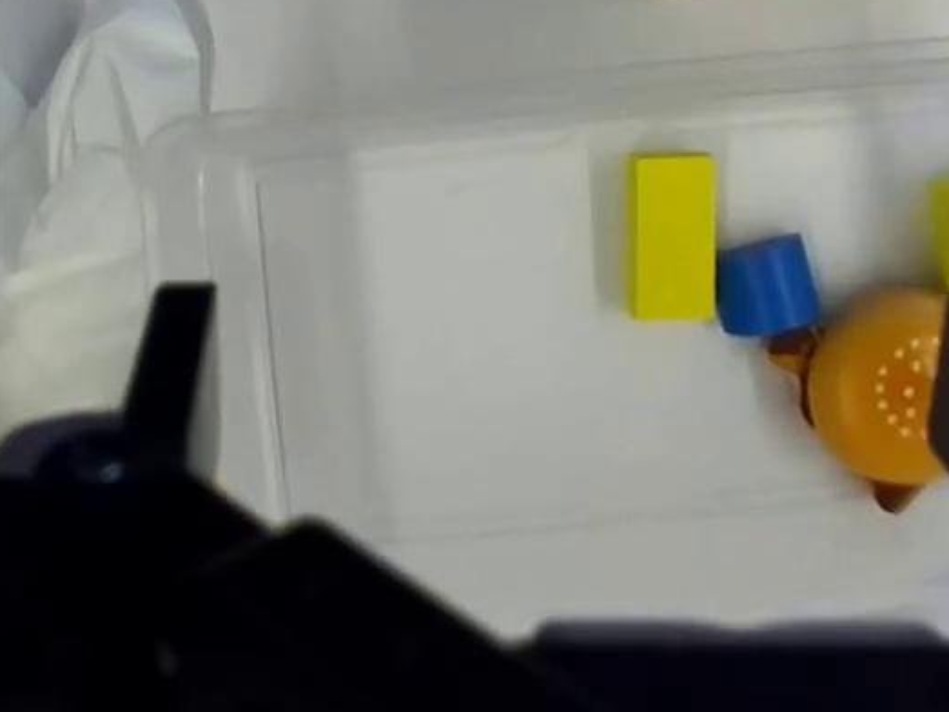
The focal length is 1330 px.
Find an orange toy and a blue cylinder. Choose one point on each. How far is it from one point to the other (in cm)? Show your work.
Orange toy: at (866, 389), depth ~ 46.7 cm
Blue cylinder: at (768, 286), depth ~ 47.4 cm
Gap across the image ~ 4.8 cm
Depth gap = 47.4 - 46.7 = 0.7 cm
Straight-line distance = sqrt(gap across the image**2 + depth gap**2) = sqrt(4.8**2 + 0.7**2) = 4.9 cm
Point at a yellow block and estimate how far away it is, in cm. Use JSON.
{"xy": [674, 237], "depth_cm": 48.1}
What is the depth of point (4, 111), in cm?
44.3
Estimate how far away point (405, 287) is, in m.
0.498
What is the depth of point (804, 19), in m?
0.494
